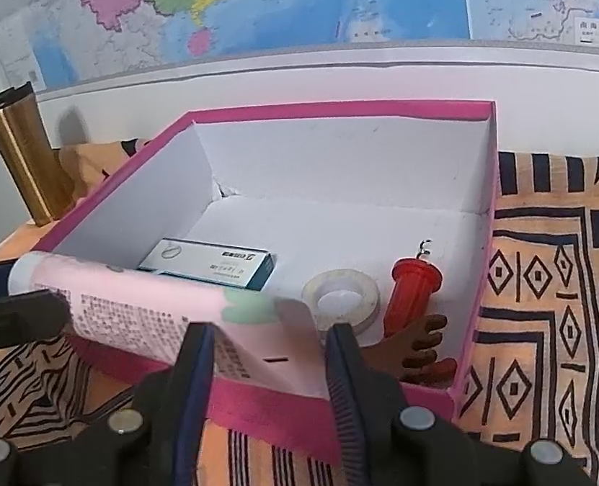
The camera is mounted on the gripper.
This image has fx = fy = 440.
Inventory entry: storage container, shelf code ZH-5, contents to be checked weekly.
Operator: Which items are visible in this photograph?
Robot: Visible are a pale pink tube, a pink-rimmed box, a small white and teal box, a roll of tape, a red tool, a brown hand-shaped object, a gold flask, a map and a patterned cloth.
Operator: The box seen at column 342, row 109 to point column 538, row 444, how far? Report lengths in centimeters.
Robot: ~31.8 cm
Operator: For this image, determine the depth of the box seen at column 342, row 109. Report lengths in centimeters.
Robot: ~35.1 cm
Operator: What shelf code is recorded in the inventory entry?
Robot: ZH-5
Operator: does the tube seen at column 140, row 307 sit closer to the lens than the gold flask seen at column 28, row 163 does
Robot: yes
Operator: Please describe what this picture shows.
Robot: A dark gripper holds a pale pink printed tube over an open, pink-rimmed box containing several small items, which rests on a patterned cloth in front of a map.
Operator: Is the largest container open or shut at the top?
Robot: Open at the top
